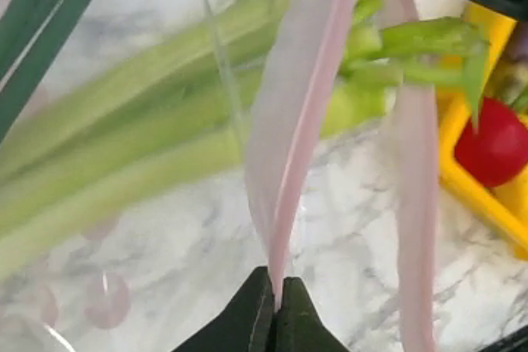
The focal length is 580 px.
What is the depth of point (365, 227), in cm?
46.9
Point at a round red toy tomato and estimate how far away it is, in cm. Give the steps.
Location: (496, 150)
Opposite edges: (474, 177), (517, 115)
Apparent size = √((517 − 474)² + (177 − 115)²) = 75 px
Real size ≈ 5.5 cm
Distance from the camera = focal length × real size ÷ apparent size = 580 × 5.5 ÷ 75 = 42.5 cm
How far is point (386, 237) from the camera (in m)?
0.482
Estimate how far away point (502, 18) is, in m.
0.436
